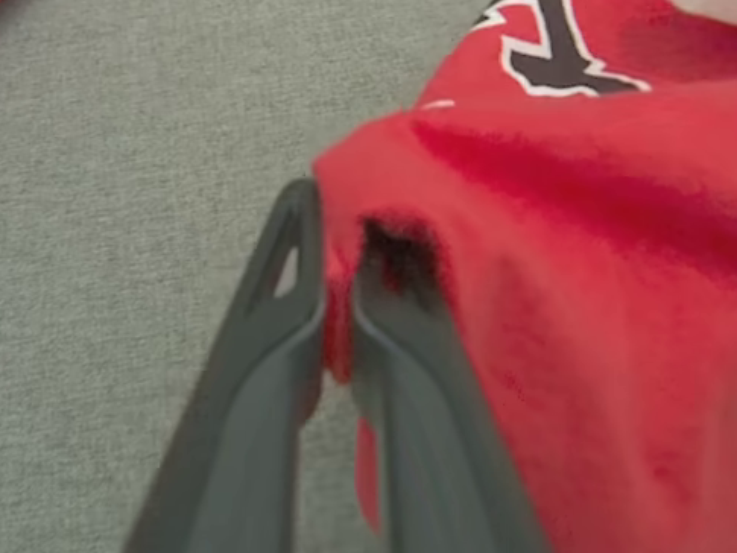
Query: Report the depth value at the surface at (164, 93). Roughly is fine.
Result: 239 mm
Query: Report the depth value at the surface at (122, 192). Roughly is fine.
Result: 223 mm
Query: Report the depth value at the surface at (321, 17). Roughly is fine.
Result: 252 mm
